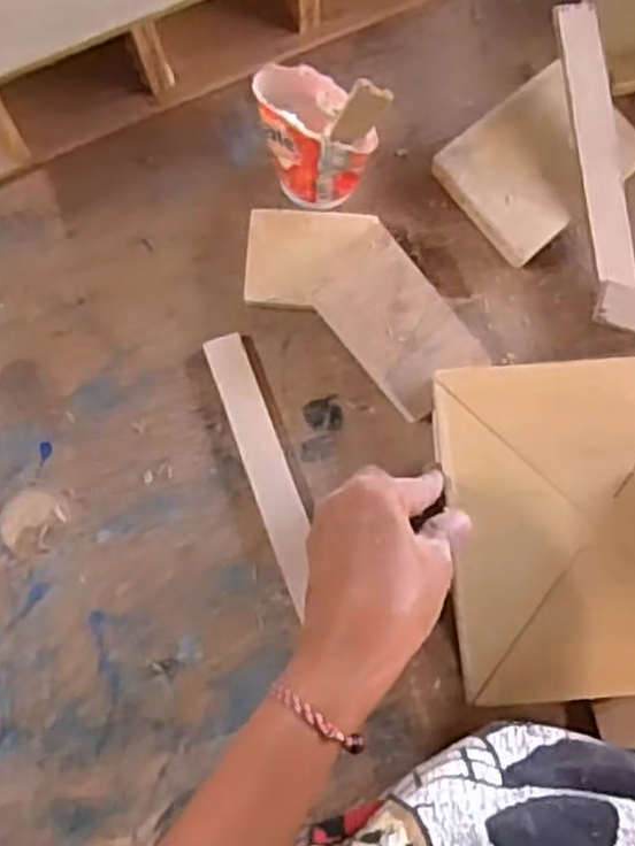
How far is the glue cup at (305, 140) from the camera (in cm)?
44.1
